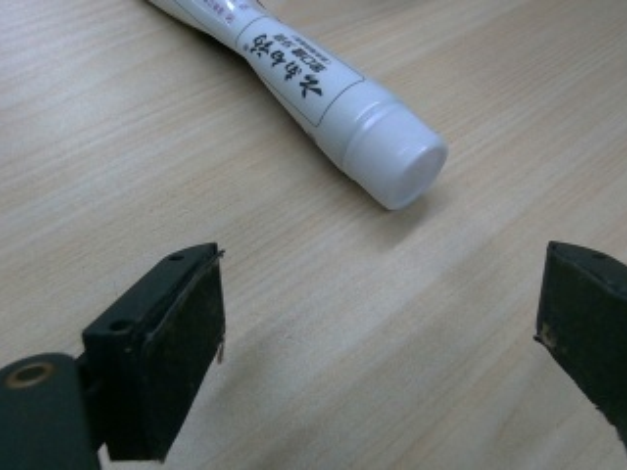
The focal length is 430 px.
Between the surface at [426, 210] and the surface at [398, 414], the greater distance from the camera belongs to the surface at [426, 210].
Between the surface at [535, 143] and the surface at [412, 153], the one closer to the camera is the surface at [412, 153].
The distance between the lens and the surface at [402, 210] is 14.1 cm.
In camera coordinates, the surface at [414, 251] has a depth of 13.3 cm.
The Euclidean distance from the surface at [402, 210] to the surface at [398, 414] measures 6.4 cm.
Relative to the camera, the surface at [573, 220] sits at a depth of 13.8 cm.
